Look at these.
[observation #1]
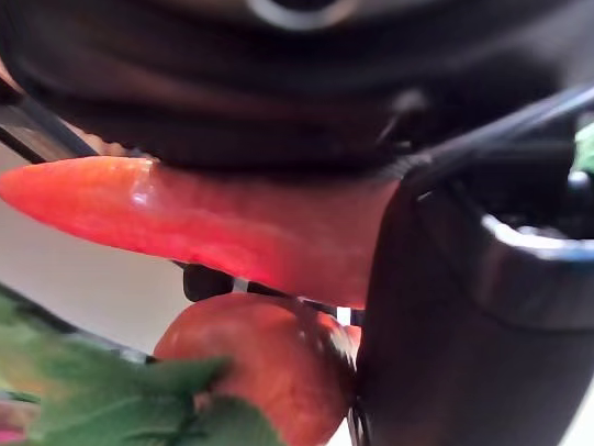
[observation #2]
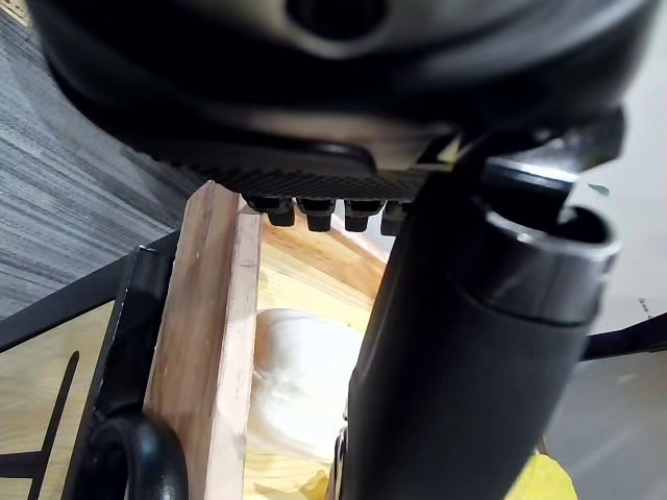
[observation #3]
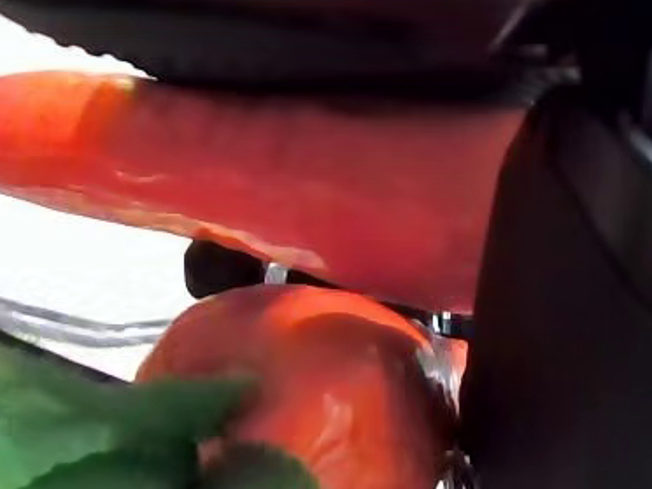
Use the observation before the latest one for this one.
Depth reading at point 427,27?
Approx. 3.7 cm
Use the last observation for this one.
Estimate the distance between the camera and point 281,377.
Approx. 7.1 cm
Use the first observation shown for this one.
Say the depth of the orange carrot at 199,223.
Approx. 7.3 cm
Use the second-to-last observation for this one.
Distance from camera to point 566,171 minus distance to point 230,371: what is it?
Approx. -9.5 cm
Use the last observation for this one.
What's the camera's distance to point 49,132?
Approx. 8.8 cm
